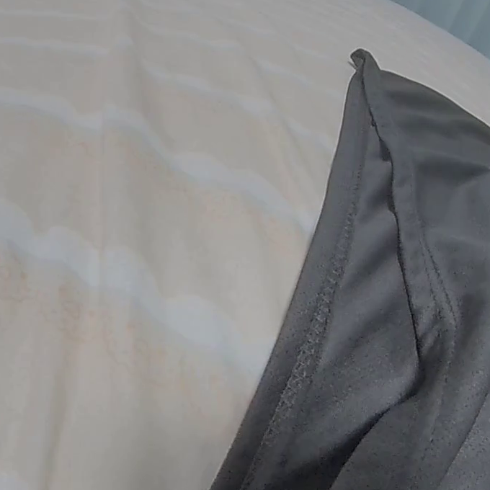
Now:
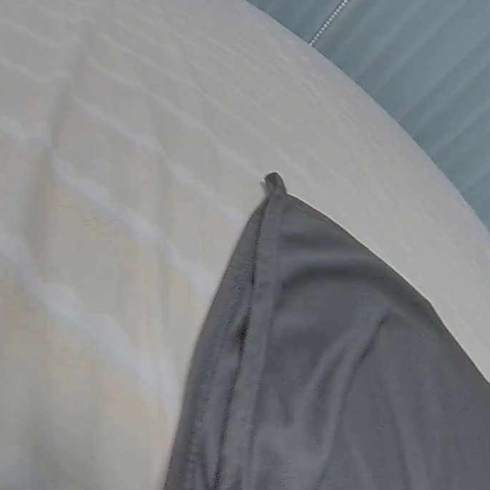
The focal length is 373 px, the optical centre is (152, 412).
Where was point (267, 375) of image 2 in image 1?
[431, 224]
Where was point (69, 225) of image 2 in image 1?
[181, 106]
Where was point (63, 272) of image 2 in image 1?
[190, 140]
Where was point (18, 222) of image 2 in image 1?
[128, 107]
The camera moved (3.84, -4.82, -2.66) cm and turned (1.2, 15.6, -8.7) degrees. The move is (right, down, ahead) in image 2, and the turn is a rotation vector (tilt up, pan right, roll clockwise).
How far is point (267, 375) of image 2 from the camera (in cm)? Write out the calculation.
Match in image 1: (431, 224)
Lens distortion: too large to triangulate
Depth: about 20.2 cm
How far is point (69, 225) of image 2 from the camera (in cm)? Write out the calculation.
Match in image 1: (181, 106)
Lens distortion: too large to triangulate
Depth: about 18.4 cm
